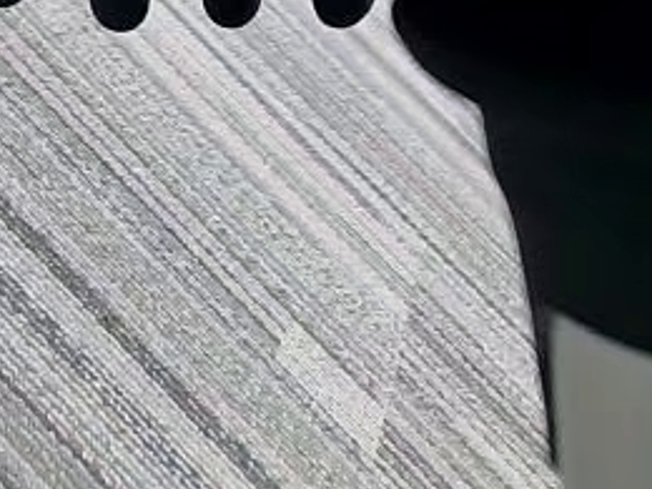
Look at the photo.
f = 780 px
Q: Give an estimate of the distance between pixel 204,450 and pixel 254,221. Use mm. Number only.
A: 173
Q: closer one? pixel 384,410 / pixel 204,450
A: pixel 204,450
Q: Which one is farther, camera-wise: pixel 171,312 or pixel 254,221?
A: pixel 254,221
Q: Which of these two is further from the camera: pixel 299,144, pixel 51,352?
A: pixel 299,144
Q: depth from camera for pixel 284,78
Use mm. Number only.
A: 646
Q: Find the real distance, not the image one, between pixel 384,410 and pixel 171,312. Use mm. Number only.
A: 156
